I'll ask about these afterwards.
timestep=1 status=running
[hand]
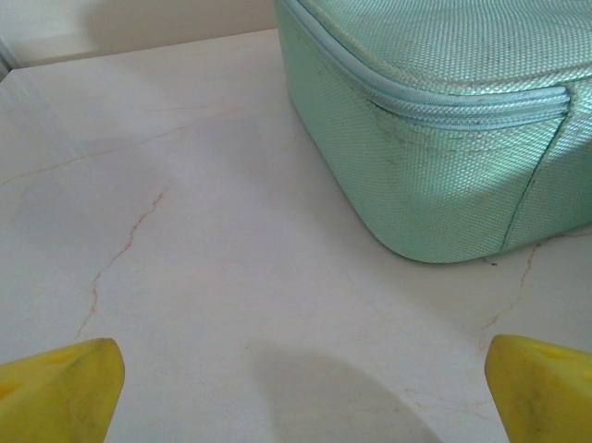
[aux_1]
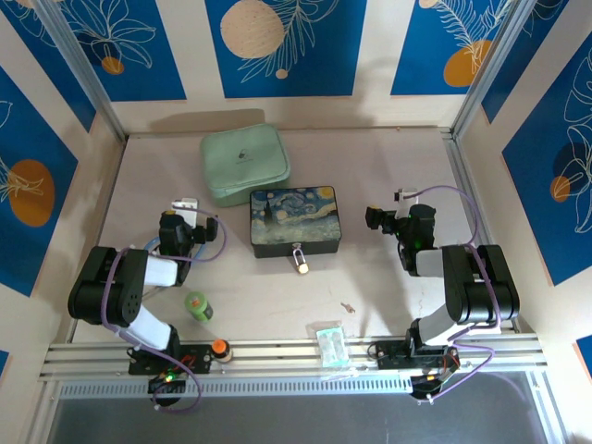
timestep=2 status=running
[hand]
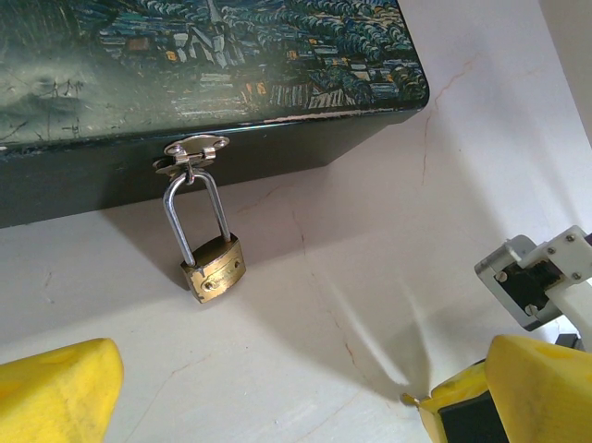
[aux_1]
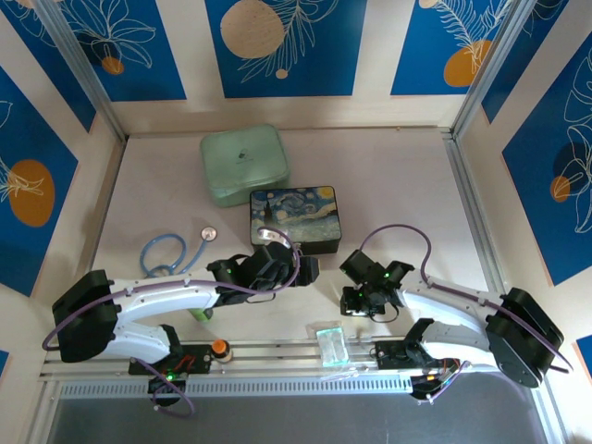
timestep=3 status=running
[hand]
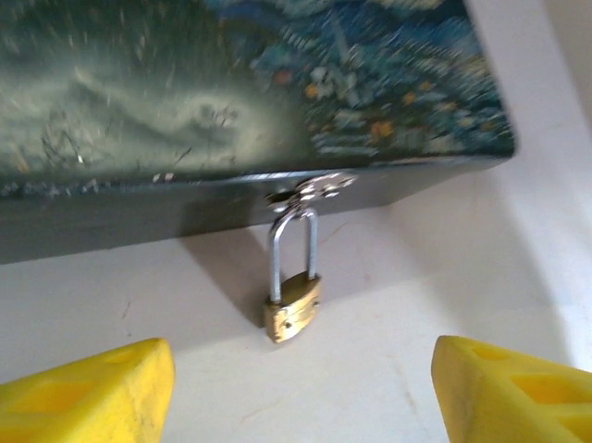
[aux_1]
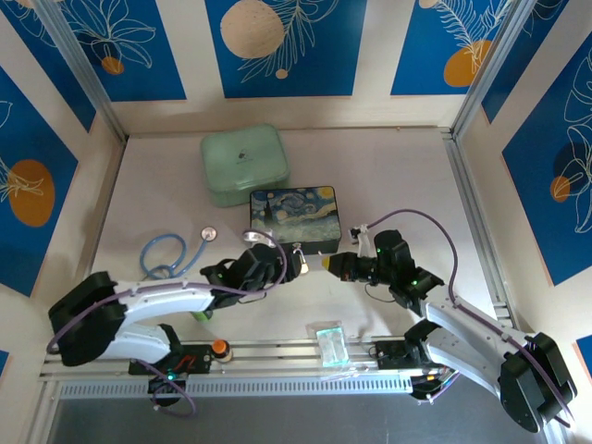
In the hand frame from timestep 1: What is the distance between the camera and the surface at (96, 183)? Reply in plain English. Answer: The surface at (96, 183) appears at a camera distance of 0.25 m.
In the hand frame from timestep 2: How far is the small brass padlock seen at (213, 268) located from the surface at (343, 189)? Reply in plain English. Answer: The straight-line distance between the small brass padlock seen at (213, 268) and the surface at (343, 189) is 0.11 m.
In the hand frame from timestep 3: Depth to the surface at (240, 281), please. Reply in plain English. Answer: The surface at (240, 281) has a depth from the camera of 0.18 m.
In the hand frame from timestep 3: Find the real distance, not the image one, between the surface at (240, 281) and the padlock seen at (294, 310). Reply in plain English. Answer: Measured point to point, the surface at (240, 281) and the padlock seen at (294, 310) are 0.03 m apart.
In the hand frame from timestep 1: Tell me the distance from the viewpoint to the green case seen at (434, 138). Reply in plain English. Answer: The z-distance from the camera to the green case seen at (434, 138) is 0.12 m.
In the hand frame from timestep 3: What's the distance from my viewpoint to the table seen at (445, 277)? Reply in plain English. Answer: Relative to the camera, the table seen at (445, 277) sits at a depth of 0.26 m.
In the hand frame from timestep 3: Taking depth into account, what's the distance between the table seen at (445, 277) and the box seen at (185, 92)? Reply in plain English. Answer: The distance of the table seen at (445, 277) from the box seen at (185, 92) is about 0.22 m.
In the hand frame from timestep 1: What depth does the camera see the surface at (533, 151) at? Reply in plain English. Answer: Seen from the camera, the surface at (533, 151) lies at a depth of 0.12 m.
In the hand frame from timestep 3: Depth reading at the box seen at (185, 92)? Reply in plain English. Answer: The z-distance from the camera to the box seen at (185, 92) is 0.09 m.
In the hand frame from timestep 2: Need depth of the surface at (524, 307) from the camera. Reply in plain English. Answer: Along the camera's viewing axis, the surface at (524, 307) is 0.17 m out.
